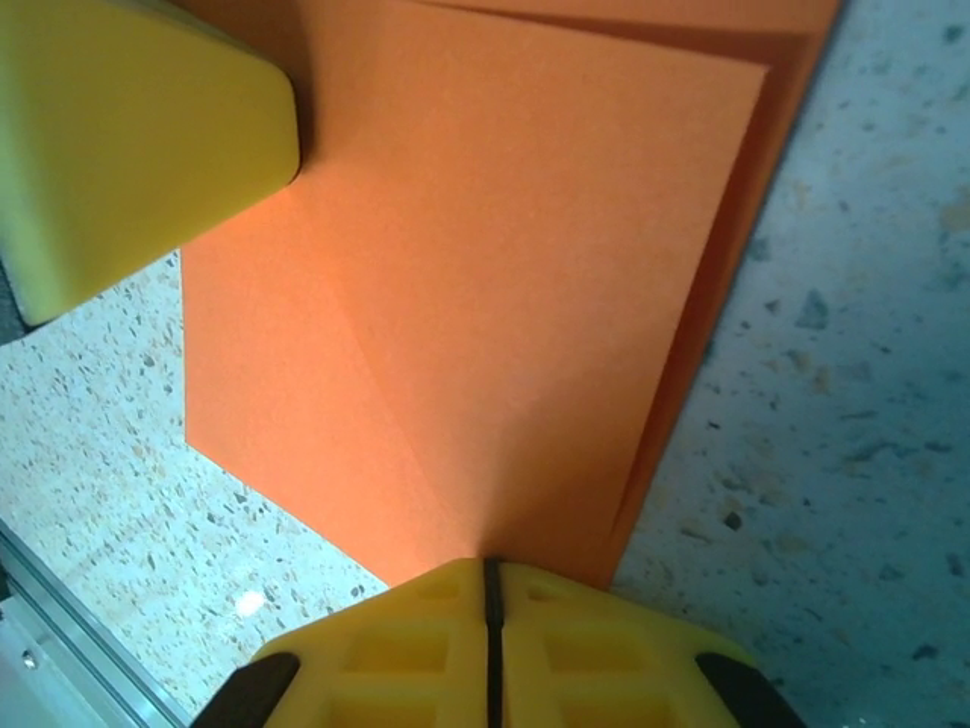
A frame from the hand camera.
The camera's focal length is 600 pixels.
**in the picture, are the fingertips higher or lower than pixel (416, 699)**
higher

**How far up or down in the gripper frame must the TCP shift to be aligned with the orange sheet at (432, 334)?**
up 40 mm

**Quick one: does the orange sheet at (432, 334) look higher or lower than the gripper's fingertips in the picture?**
higher

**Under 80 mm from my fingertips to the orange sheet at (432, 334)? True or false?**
true

